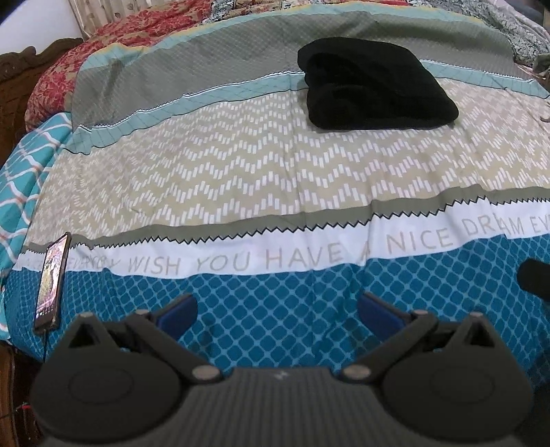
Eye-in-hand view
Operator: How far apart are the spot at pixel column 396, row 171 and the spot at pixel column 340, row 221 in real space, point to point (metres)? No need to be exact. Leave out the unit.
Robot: 0.08
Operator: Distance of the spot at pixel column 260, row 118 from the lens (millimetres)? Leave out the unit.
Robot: 330
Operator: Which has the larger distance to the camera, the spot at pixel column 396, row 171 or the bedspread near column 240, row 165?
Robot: bedspread near column 240, row 165
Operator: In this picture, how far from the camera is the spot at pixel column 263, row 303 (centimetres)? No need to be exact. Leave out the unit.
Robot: 18
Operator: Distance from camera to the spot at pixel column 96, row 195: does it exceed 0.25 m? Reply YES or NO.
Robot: YES
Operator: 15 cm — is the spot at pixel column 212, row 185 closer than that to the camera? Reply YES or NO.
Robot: NO
